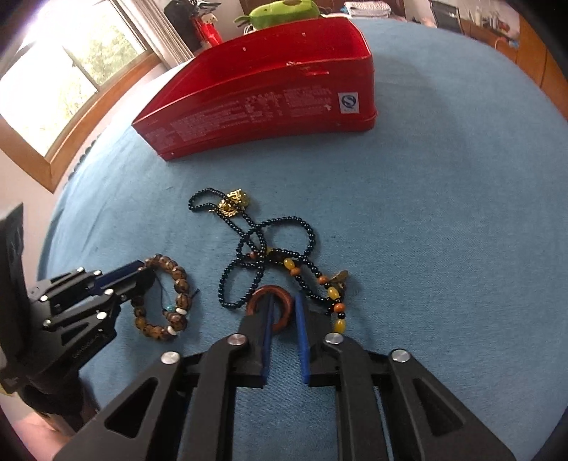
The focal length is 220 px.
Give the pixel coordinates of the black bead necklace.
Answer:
(269, 244)

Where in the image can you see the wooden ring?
(271, 301)

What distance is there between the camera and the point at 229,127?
176 mm

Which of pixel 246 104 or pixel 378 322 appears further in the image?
pixel 246 104

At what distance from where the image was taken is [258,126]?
0.568 feet

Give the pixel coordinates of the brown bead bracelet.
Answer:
(177,283)

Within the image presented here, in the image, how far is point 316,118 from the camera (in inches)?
6.16

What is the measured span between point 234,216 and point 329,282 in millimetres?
88

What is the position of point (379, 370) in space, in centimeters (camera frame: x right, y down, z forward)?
(3.4, 4.6, 6.3)

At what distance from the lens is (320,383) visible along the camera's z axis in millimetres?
65

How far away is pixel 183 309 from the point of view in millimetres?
138

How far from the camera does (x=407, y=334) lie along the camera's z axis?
10.0cm

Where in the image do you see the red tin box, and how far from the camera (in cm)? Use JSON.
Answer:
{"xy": [269, 95], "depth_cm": 14.1}

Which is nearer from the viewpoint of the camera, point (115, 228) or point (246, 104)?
point (246, 104)

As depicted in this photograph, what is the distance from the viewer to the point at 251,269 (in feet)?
0.47

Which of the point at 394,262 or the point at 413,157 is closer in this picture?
the point at 394,262

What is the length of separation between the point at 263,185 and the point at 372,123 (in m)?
0.11

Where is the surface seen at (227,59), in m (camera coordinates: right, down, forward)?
(-0.097, -0.317, 0.271)

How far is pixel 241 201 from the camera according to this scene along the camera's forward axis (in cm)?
15.8

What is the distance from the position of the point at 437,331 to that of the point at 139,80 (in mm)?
2155

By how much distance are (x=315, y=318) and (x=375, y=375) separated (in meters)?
0.04
